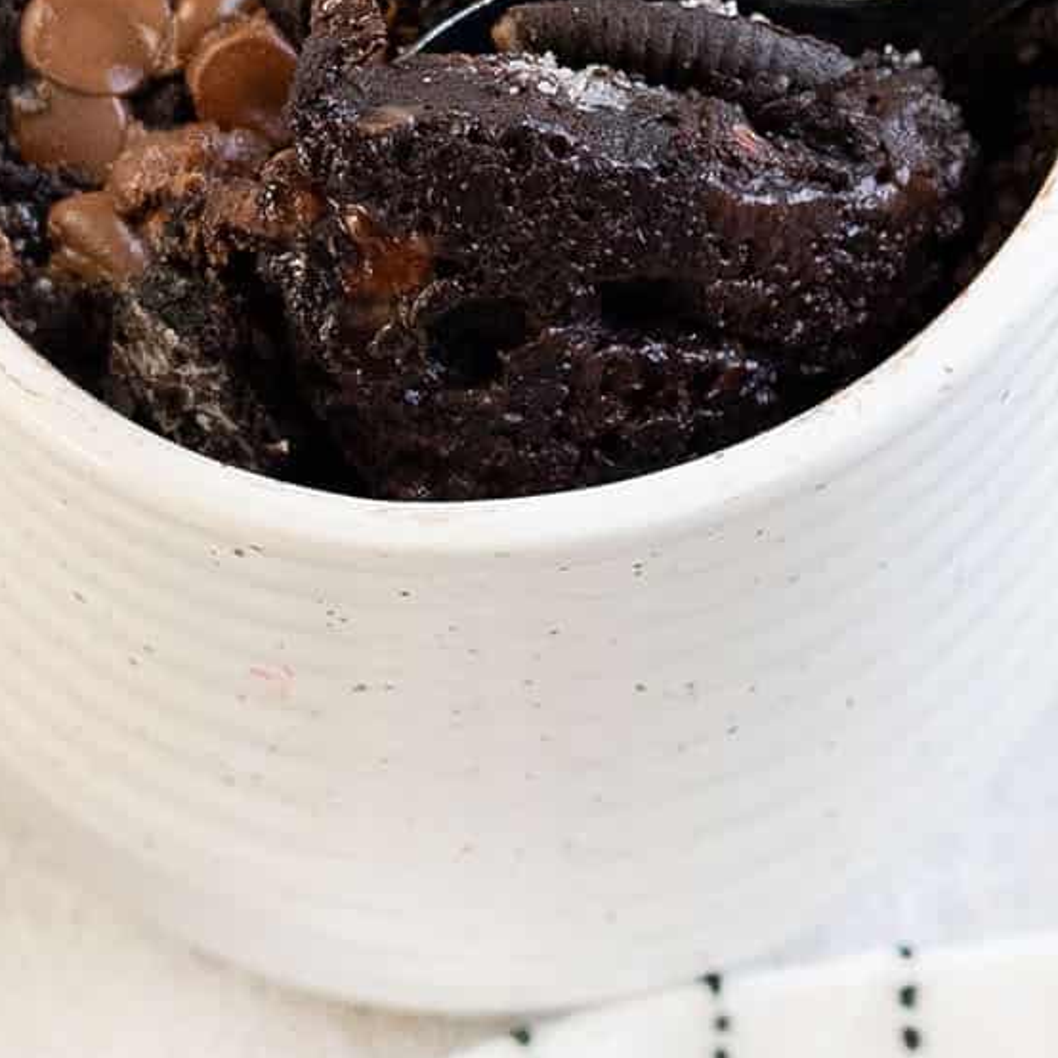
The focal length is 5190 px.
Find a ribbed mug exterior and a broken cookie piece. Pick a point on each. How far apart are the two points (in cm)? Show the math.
Ribbed mug exterior: pixel (528, 625), depth ≈ 31.6 cm
Broken cookie piece: pixel (594, 243), depth ≈ 31.1 cm
Offset in the image plane ≈ 2.4 cm
Depth offset = 31.6 - 31.1 = 0.5 cm
Straight-line distance = √(offset in the image plane² + depth offset²) = √(2.4² + 0.5²) = 2.5 cm
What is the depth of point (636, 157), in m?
0.309
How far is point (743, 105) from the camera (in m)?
0.320
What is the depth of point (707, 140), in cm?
31.2
